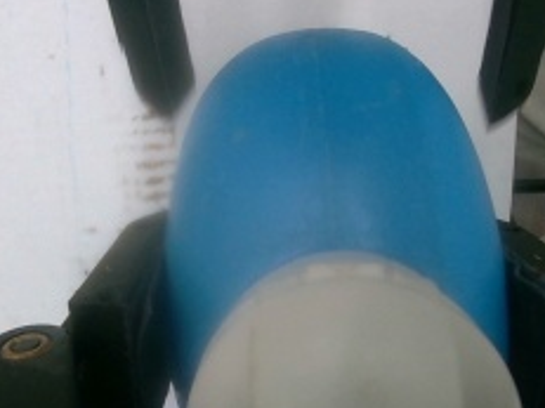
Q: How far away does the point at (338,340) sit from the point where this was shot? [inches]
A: 2.4 inches or so.
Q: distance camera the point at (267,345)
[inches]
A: 2.4 inches.
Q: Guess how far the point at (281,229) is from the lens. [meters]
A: Looks like 0.075 meters.
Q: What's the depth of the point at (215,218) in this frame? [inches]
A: It's roughly 3.2 inches from the lens.
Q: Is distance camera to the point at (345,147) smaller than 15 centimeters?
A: yes
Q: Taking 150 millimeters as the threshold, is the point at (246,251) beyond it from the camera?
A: no
